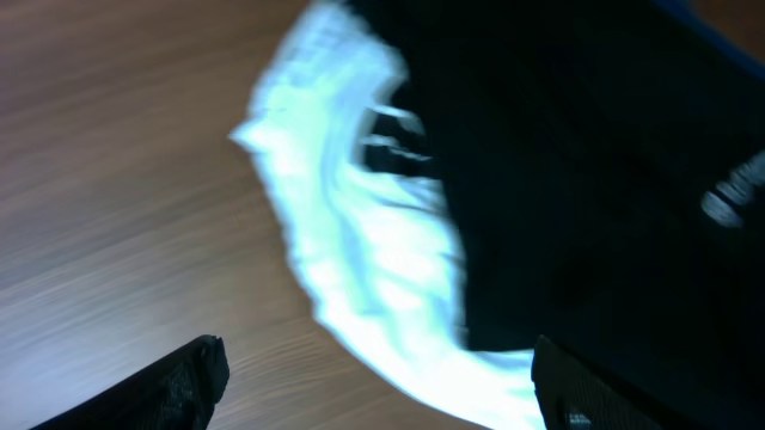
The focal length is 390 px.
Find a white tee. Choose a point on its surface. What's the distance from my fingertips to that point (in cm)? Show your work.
Where the fingertips would meet: at (377, 355), depth ≈ 9.5 cm
White tee: at (357, 250), depth ≈ 27.4 cm
Forward = object depth - fingertip depth = 27.4 - 9.5 = 17.9 cm
Right of the fingertips ≈ -1.4 cm
Down from the fingertips ≈ -0.9 cm
Straight-line distance = √(forward² + right² + down²) = √(17.9² + (-1.4)² + (-0.9)²) = 18.0 cm
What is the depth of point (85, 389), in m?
0.264
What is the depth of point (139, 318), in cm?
27.4
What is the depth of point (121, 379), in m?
0.266
